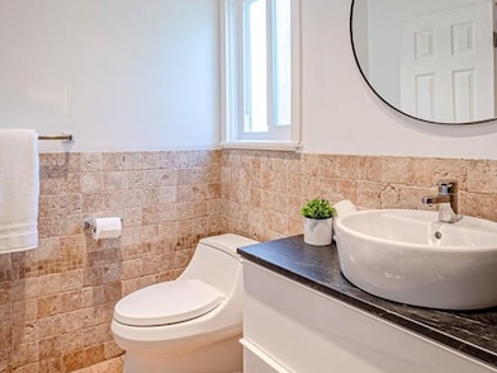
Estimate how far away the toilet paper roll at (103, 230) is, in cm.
179.3
